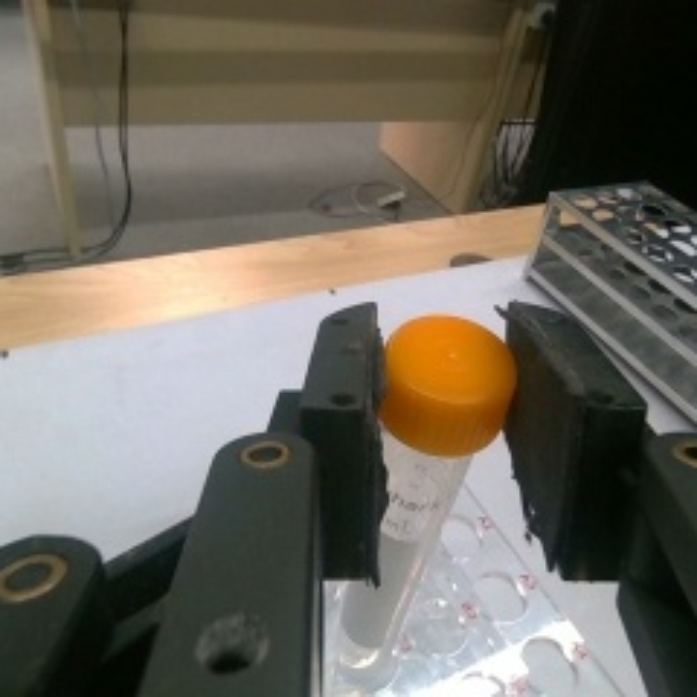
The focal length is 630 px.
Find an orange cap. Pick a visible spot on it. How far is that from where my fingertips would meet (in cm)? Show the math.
Where the fingertips would meet: at (434, 384), depth: about 11.2 cm
Orange cap: at (448, 358), depth: about 10.2 cm
Forward = object depth - fingertip depth = 10.2 - 11.2 = -1.0 cm
Right of the fingertips: about 0.1 cm
Down from the fingertips: about -0.5 cm
Distance = sqrt(forward^2 + right^2 + down^2) = sqrt((-1.0)^2 + 0.1^2 + (-0.5)^2) = 1.1 cm
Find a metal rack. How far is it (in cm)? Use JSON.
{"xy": [657, 280], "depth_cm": 37.8}
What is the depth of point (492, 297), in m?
0.457
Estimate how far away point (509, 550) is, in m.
0.210
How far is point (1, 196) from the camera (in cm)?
173.5
